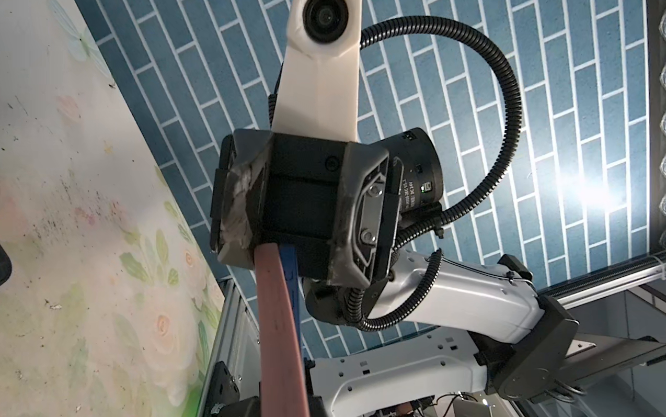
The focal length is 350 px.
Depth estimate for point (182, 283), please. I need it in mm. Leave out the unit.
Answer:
500
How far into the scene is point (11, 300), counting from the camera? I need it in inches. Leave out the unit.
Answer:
9.0
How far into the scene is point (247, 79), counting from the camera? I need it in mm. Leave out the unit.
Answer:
595
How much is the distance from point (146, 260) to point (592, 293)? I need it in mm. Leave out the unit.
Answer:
857
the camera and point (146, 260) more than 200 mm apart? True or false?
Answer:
True
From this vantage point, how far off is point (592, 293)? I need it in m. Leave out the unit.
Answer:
0.805
